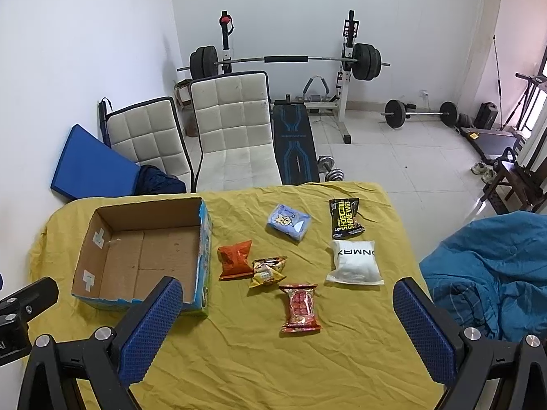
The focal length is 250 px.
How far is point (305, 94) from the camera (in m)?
2.189
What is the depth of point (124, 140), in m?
1.006
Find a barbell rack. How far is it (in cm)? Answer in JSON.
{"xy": [285, 60], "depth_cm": 169.7}
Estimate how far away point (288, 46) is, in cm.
185.4
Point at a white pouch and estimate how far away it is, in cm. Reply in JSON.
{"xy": [355, 262], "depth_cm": 52.4}
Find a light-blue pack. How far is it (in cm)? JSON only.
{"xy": [288, 221], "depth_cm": 62.0}
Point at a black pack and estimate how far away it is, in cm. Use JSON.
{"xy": [345, 217], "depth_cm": 64.2}
